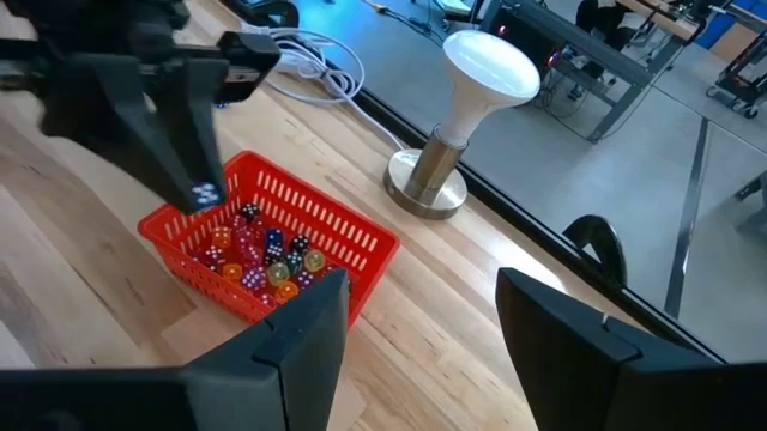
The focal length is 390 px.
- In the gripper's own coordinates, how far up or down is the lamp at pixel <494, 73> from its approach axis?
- Up by 2.1 inches
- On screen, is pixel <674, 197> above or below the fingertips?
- Above
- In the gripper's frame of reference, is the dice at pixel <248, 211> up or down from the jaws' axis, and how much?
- Down by 2.3 inches
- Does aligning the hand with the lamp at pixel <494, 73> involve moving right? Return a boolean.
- True
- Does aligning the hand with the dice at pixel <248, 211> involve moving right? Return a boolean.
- False
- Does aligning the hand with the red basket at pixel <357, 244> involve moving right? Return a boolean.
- False
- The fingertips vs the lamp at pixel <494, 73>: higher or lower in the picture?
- Lower
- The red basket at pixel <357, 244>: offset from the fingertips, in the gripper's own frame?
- Left by 1.6 inches, down by 3.3 inches, forward by 8.0 inches
